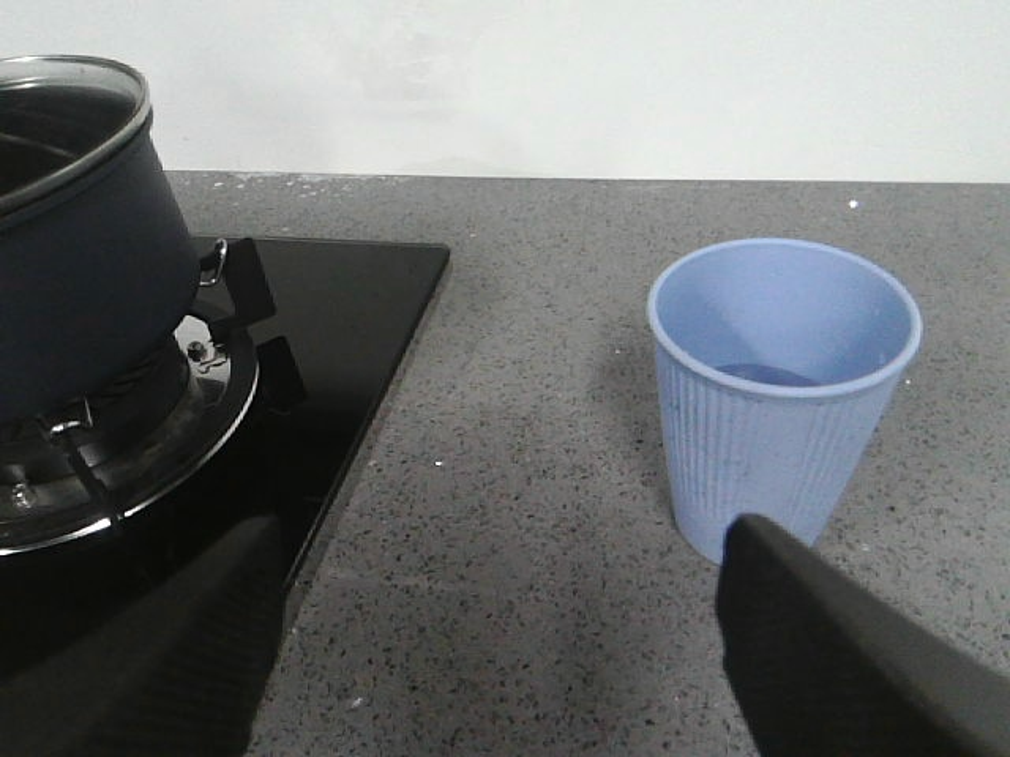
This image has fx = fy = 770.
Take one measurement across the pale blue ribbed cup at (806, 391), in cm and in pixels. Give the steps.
Actual size ≈ 7.3 cm
Edges: (661, 409), (899, 381)
Size in the image = √((899 - 661)² + (409 - 381)²) = 240 px
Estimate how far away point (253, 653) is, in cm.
10.1
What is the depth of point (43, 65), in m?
0.351
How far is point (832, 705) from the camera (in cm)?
8.5
